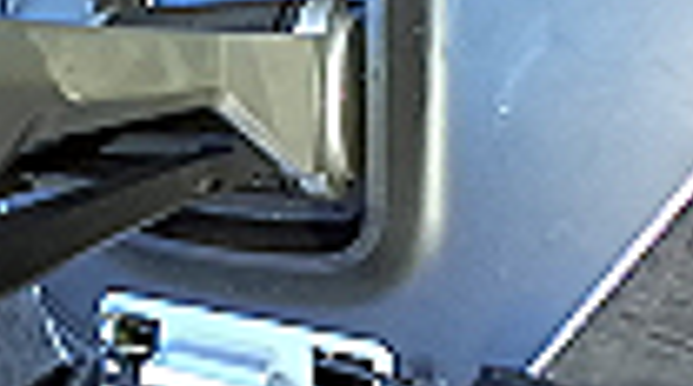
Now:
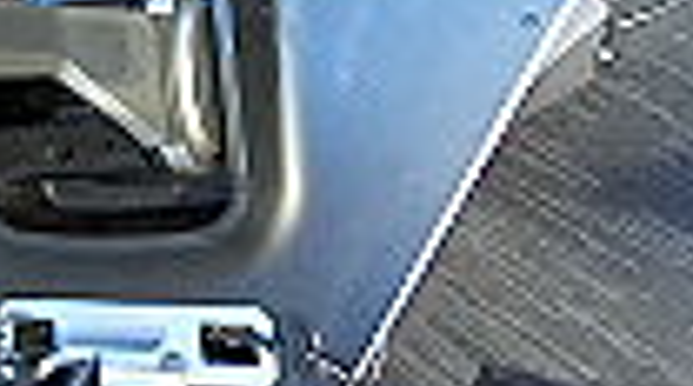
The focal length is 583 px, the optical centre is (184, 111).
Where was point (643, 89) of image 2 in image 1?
out of view
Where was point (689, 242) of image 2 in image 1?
out of view
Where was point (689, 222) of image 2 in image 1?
out of view
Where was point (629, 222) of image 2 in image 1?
out of view
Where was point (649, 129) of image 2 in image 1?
out of view
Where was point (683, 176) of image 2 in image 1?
out of view
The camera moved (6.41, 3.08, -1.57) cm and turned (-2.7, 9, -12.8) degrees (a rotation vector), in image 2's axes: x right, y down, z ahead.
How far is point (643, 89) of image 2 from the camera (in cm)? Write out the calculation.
In image 1: out of view, so can't triangulate
Depth by eye ≈ 58.5 cm
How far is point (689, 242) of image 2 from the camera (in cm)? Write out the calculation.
In image 1: out of view, so can't triangulate
Depth by eye ≈ 58.2 cm
